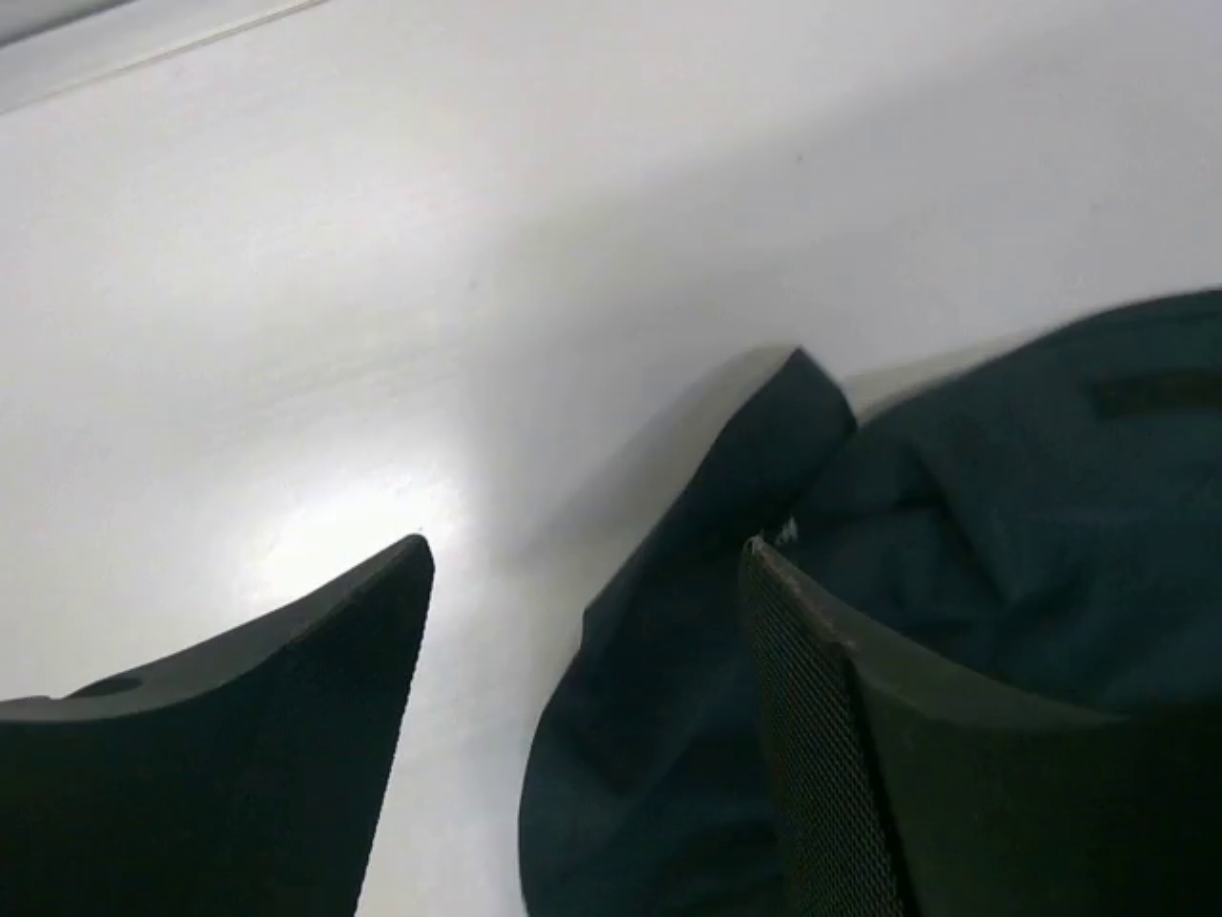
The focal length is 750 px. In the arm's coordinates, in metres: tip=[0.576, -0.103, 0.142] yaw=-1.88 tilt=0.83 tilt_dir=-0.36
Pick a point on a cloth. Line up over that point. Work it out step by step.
Cloth: pixel (1020, 516)
Spot straight below the gripper: (572, 492)
Error right in the image ≈ 0.161 m
Error up in the image ≈ -0.006 m
Image right, in the arm's axes = (cos(yaw), sin(yaw)) = (cos(-1.88), sin(-1.88)) = (-0.304, -0.953)
Image up, in the arm's axes = (-sin(yaw), cos(yaw)) = (0.953, -0.304)
Move = error right × image right + error up × image up = 0.161 × (-0.304, -0.953) + (-0.006) × (0.953, -0.304) = (-0.055, -0.152) m
Goal = tip + move = (0.576, -0.103) + (-0.055, -0.152) = (0.521, -0.255) m
Distance to move = √((-0.055)² + (-0.152)²) = 0.162 m
Lined up already (within 0.02 m)? 0.162 ≥ 0.02, so no
